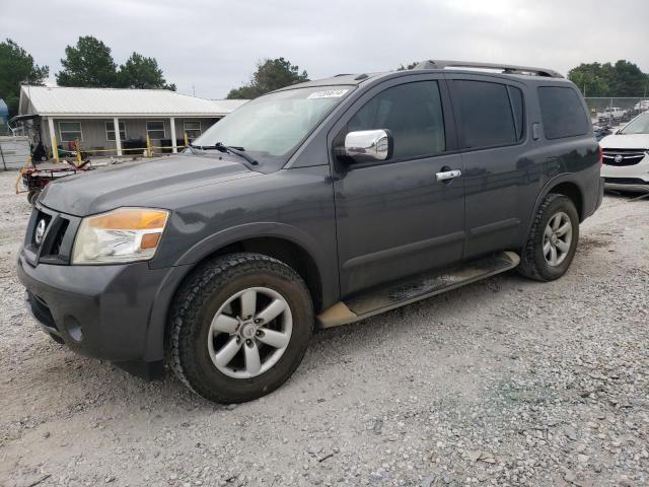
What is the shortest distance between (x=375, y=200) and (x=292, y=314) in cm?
91

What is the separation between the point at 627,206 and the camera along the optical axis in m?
8.55

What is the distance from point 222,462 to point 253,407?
1.50ft

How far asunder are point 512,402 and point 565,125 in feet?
9.89

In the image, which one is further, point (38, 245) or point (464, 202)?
point (464, 202)

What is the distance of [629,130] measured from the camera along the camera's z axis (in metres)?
10.3

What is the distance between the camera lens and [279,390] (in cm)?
301

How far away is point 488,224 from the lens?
4.01 meters

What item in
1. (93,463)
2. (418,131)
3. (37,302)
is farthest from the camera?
(418,131)

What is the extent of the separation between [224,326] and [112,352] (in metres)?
0.56

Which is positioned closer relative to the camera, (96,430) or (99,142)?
(96,430)

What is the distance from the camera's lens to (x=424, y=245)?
11.8 ft

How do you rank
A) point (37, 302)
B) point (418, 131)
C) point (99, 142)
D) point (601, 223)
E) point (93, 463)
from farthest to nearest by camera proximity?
point (99, 142)
point (601, 223)
point (418, 131)
point (37, 302)
point (93, 463)

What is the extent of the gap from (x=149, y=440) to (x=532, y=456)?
187cm

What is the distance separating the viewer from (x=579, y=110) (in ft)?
16.2

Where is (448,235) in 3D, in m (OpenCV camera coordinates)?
(0.91, -0.06, 3.73)

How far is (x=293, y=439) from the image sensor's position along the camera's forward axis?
2.56 m

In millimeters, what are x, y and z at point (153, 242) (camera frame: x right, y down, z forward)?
(-835, -2, 2498)

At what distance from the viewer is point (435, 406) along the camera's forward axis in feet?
9.19

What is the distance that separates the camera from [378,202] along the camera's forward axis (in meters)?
3.28

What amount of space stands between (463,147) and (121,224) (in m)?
2.50

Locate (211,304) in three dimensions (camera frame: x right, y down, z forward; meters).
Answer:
(-0.58, 0.32, 2.63)

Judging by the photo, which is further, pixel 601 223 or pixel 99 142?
pixel 99 142
